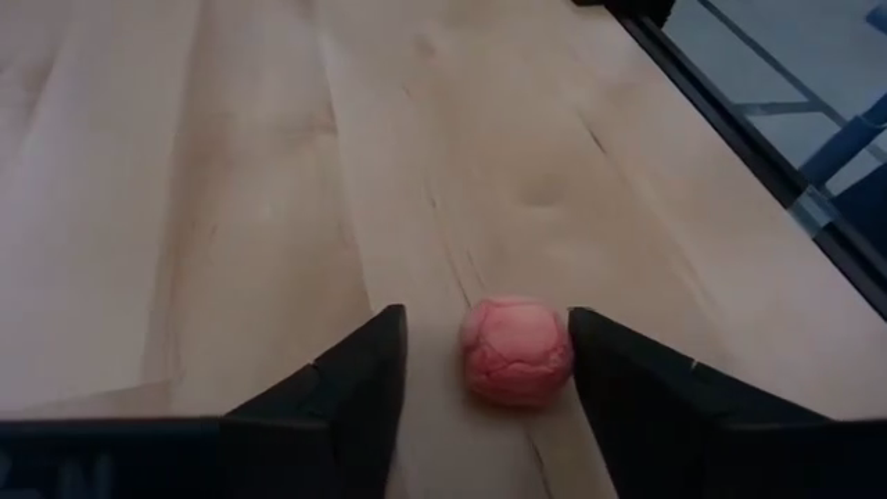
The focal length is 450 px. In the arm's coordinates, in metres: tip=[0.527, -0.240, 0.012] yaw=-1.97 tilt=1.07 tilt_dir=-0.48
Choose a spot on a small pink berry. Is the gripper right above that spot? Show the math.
Small pink berry: pixel (516, 351)
Spot straight below the gripper: (488, 331)
Error right in the image ≈ 0.004 m
Error up in the image ≈ -0.009 m
Image right, in the arm's axes = (cos(yaw), sin(yaw)) = (cos(-1.97), sin(-1.97)) = (-0.389, -0.921)
Image up, in the arm's axes = (-sin(yaw), cos(yaw)) = (0.921, -0.389)
Move = error right × image right + error up × image up = 0.004 × (-0.389, -0.921) + (-0.009) × (0.921, -0.389) = (-0.010, 0.000) m
Target = tip + move = (0.527, -0.240) + (-0.010, 0.000) = (0.517, -0.240) m
Length of the move = √((-0.010)² + 0.000²) = 0.010 m
Lined up (within 0.02 m)? 0.010 < 0.02, so yes
